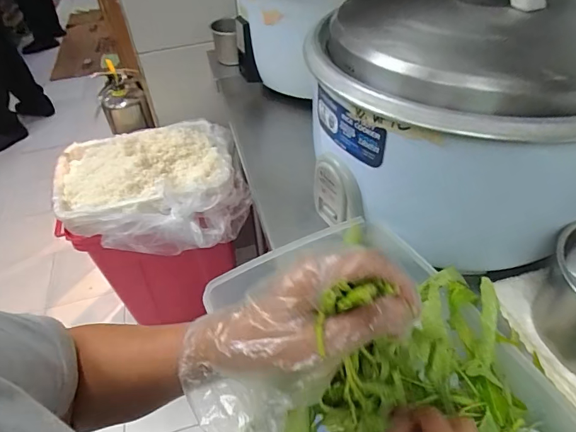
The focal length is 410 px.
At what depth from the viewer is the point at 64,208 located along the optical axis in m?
1.035

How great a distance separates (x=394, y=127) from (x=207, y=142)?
0.843 meters

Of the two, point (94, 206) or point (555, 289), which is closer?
point (555, 289)

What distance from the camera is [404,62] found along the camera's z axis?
0.421 meters

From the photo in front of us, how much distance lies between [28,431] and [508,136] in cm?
41.5

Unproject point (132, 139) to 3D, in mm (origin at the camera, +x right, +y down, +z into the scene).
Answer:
(-440, -216, 1155)

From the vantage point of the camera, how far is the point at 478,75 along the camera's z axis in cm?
39.3

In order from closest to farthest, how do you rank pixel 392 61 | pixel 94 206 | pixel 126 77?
pixel 392 61
pixel 94 206
pixel 126 77

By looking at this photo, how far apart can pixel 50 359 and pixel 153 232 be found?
0.769 m

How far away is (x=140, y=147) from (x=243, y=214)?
13.48 inches

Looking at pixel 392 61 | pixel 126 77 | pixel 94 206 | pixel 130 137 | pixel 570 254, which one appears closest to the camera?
pixel 392 61

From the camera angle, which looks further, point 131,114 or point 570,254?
point 131,114

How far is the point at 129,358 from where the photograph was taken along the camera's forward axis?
321 millimetres

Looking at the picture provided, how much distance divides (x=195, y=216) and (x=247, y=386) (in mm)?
824

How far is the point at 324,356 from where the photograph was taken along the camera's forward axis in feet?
0.764

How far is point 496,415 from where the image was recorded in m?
0.358

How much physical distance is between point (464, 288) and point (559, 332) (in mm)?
152

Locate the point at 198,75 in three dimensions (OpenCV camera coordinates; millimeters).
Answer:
(-268, -421, 1224)

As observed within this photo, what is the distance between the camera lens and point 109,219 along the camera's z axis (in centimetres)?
100.8

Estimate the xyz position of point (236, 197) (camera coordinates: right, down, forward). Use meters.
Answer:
(-0.140, -0.051, 1.117)

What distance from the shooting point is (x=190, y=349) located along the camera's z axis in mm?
283

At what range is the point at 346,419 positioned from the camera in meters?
0.308

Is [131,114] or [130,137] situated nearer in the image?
[130,137]
